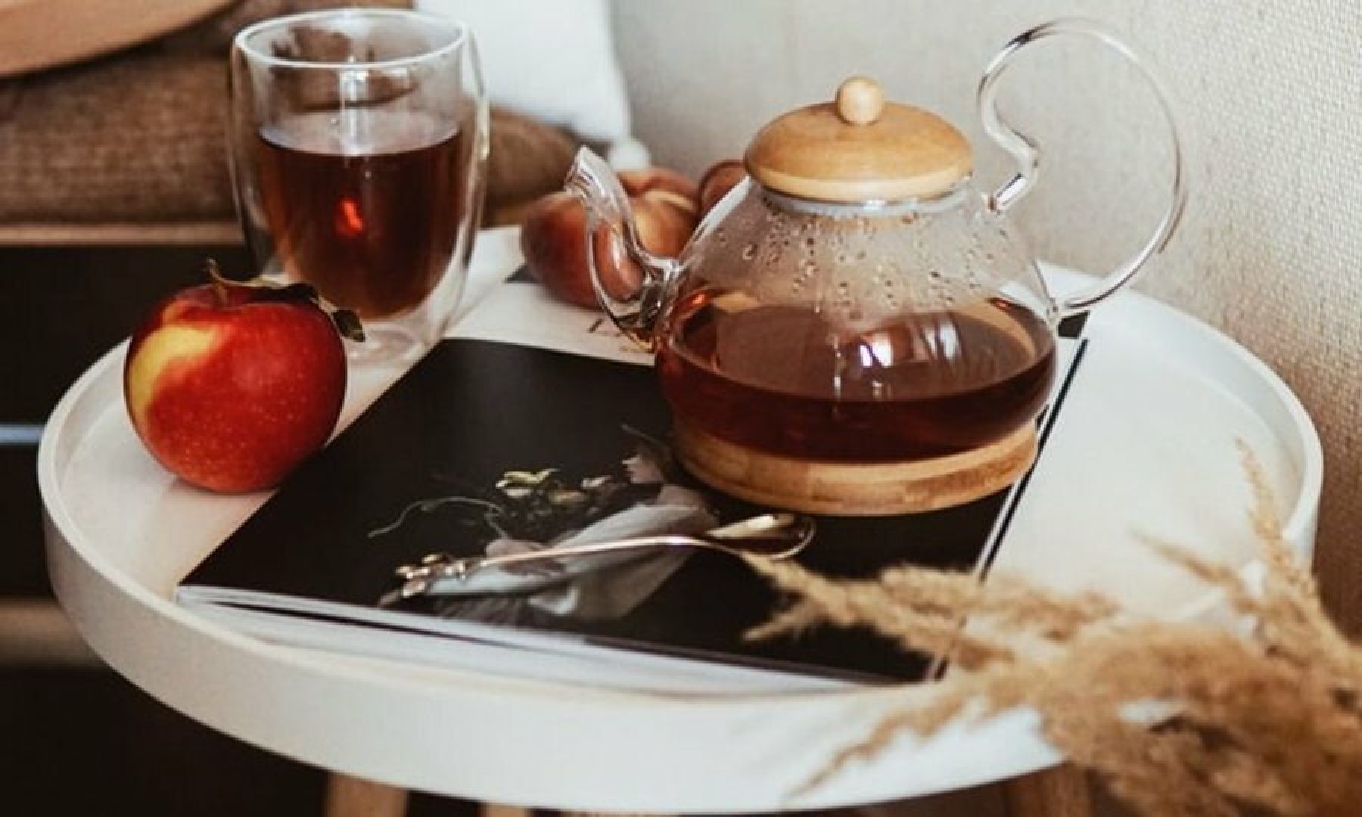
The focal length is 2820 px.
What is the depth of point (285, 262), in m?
1.119
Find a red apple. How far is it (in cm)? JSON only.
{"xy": [235, 383], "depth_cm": 97.0}
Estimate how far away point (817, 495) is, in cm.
95.5
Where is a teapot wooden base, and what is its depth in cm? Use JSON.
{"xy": [854, 477], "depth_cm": 95.1}
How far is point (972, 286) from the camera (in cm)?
97.5
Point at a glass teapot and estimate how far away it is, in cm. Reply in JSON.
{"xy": [854, 297], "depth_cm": 95.4}
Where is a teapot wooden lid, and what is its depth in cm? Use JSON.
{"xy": [858, 149], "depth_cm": 93.1}
